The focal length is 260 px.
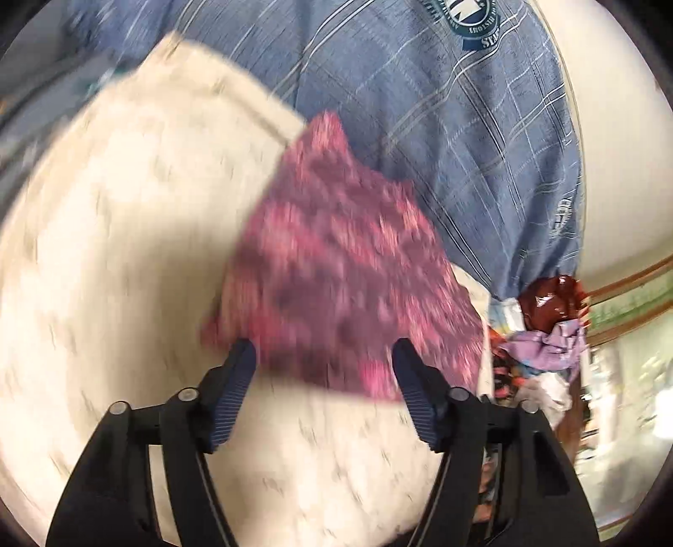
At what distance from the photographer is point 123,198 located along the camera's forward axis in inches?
4.52

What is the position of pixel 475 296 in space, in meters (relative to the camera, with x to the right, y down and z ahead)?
(0.350, 0.044, 0.534)

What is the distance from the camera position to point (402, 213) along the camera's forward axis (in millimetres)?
303

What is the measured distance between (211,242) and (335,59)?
220 millimetres

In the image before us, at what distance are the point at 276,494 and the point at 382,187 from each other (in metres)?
0.313

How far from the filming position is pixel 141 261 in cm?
11.7

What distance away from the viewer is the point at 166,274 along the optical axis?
125 mm

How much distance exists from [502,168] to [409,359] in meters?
0.382

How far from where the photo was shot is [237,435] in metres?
0.124

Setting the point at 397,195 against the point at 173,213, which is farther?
the point at 397,195

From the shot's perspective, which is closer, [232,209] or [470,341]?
[232,209]

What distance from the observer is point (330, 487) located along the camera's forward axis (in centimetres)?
14.6

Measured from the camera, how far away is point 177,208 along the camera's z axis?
13.9cm

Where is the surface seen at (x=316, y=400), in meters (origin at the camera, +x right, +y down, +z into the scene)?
(-0.007, 0.086, 0.167)

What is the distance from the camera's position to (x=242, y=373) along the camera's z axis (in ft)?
0.313

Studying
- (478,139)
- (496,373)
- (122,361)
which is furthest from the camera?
(496,373)

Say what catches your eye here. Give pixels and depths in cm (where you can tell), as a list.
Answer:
- pink-and-purple floral garment (349, 269)
- blue plaid cloth (463, 139): 27.8 cm

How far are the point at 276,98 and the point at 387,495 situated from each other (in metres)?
0.411
